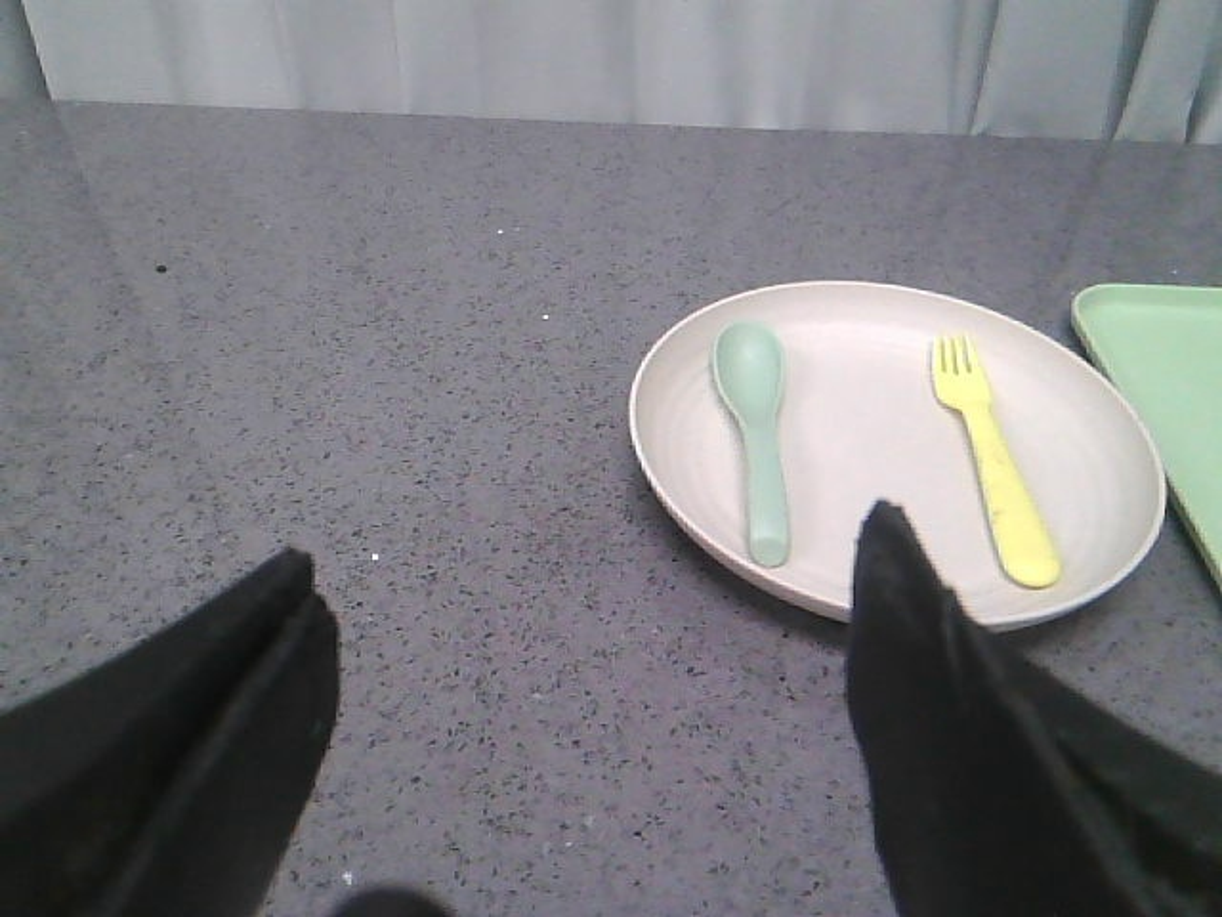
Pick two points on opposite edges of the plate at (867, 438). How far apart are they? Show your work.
True span ≈ 22.1 cm
Edge pixels: (632, 438), (1161, 470)
Span in pixels = √((1161 − 632)² + (470 − 438)²) = 530 px
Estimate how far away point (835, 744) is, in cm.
32.4
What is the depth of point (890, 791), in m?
0.10
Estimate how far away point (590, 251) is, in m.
0.59
